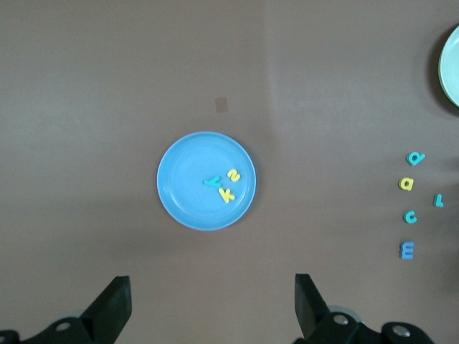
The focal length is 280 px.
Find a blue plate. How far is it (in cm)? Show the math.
Location: (186, 193)
Opposite edges: (156, 181), (256, 181)
Apparent size = 256 - 156 = 100 px
Actual size ≈ 20.0 cm
Distance from the camera = focal length · actual size / apparent size = 280 · 20.0 / 100 = 56.0 cm
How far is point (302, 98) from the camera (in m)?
0.565
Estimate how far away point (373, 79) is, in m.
0.562
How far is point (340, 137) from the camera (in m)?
0.573
